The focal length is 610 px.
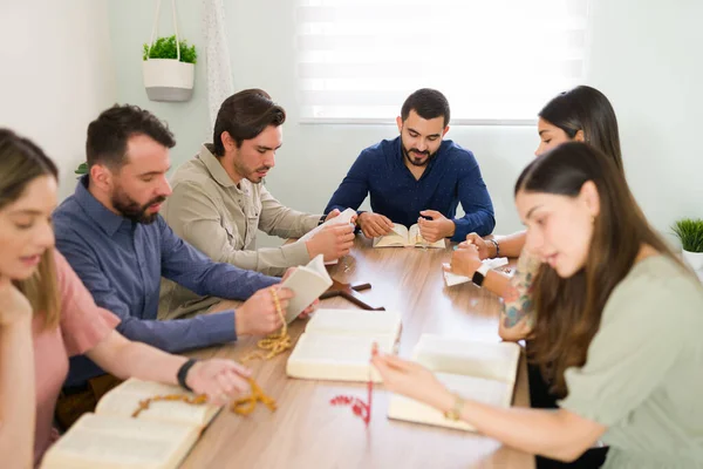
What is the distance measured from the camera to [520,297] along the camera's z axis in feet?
4.90

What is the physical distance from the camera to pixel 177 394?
1224mm

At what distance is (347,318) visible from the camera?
154 cm

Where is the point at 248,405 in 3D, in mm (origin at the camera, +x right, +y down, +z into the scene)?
(-205, 340, 1217)

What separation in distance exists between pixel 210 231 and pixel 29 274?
0.97 meters

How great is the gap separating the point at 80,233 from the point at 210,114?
2186mm

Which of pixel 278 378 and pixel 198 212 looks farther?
pixel 198 212

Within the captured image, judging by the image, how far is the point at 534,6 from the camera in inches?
133

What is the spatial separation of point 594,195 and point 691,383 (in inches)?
15.5

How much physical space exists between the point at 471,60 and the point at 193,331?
2613 millimetres

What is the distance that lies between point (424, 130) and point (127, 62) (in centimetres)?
213

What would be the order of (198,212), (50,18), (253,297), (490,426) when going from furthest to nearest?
(50,18), (198,212), (253,297), (490,426)

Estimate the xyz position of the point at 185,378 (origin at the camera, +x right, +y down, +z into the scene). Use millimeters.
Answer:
(-335, 290, 1231)

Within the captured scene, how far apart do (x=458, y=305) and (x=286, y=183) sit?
89.7 inches

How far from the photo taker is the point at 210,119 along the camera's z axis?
3.64 meters

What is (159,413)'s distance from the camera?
45.7 inches

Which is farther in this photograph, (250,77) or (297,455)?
(250,77)

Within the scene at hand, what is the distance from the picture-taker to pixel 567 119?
2.06 metres

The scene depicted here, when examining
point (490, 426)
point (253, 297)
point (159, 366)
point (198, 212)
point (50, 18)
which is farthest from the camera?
point (50, 18)

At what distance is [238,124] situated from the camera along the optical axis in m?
2.28

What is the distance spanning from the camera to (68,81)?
10.9 feet

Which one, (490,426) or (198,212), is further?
(198,212)

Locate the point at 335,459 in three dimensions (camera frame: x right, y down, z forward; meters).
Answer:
(-0.03, 0.39, 1.07)
